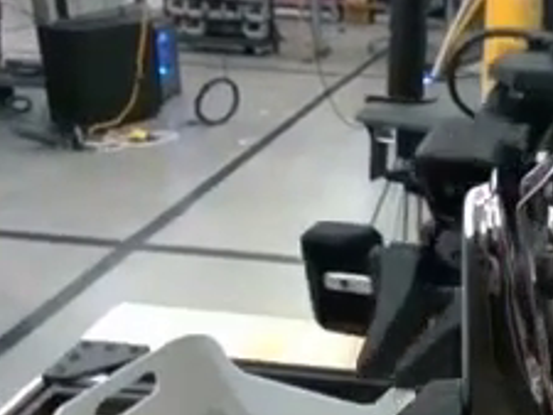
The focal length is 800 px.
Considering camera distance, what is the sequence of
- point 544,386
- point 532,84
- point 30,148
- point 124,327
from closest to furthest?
point 544,386
point 532,84
point 124,327
point 30,148

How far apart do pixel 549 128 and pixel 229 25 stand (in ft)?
17.130

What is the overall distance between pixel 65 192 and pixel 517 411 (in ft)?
11.779

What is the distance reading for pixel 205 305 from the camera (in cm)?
264.0

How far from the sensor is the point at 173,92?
4.691 m

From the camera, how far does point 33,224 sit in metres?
3.274

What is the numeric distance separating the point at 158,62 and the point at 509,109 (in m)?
4.103

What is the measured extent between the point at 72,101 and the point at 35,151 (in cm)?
28.4

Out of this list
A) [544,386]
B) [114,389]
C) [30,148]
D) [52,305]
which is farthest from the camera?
[30,148]

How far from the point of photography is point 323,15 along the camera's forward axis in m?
5.733

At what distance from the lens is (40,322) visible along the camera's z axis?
2580 mm

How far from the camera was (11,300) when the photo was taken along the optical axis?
271.1cm

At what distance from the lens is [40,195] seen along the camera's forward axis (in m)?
3.582

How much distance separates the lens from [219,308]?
103.06 inches

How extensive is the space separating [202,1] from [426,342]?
209.57 inches

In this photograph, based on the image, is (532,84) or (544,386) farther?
(532,84)

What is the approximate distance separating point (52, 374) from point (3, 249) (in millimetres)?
2529

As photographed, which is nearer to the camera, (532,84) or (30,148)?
(532,84)

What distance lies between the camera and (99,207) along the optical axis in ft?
11.235

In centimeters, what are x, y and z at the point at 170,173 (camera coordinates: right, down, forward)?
(-43.9, -14.5, 379.8)

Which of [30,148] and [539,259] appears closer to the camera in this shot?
[539,259]

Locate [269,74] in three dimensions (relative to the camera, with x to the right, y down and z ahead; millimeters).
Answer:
(-15, -861, 5476)

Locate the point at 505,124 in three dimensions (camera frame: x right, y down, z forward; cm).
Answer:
(11.4, -4.3, 39.2)
